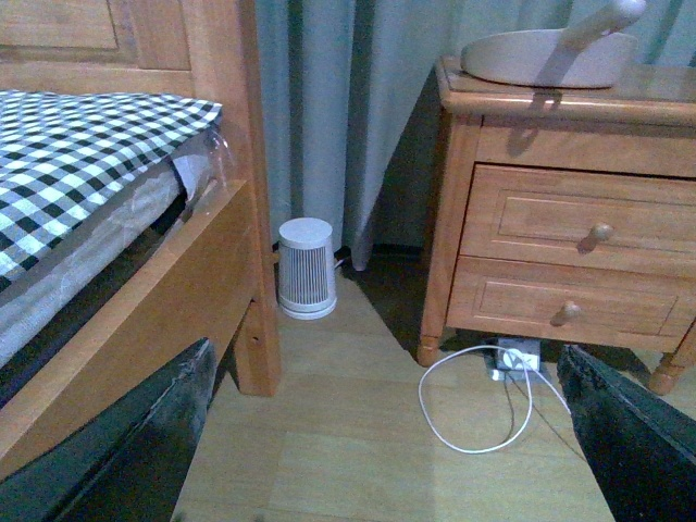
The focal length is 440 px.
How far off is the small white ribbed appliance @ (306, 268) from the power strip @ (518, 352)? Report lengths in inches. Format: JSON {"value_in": 17.9}
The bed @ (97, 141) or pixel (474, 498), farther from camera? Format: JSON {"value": "pixel (474, 498)"}
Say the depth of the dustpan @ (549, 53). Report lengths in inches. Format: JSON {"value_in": 21.8}
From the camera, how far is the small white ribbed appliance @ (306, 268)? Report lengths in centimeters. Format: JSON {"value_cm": 87.8}
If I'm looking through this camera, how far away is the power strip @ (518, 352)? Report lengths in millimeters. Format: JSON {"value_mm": 858}
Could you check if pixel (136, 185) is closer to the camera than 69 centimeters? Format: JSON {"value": true}
